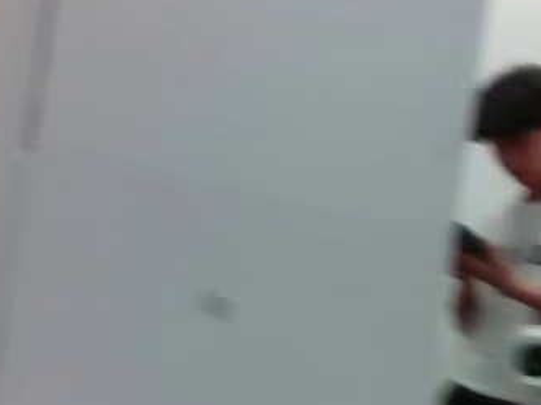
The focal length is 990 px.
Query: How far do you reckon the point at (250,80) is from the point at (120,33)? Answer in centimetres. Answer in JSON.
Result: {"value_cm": 13.2}
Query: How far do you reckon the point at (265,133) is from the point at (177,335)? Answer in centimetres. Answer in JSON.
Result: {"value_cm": 20.0}
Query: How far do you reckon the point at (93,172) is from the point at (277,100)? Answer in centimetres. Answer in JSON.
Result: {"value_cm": 18.2}
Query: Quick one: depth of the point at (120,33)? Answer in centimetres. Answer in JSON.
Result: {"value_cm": 93.5}
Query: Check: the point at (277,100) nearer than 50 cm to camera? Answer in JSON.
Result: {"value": false}
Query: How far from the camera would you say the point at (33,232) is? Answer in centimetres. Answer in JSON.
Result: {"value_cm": 92.9}
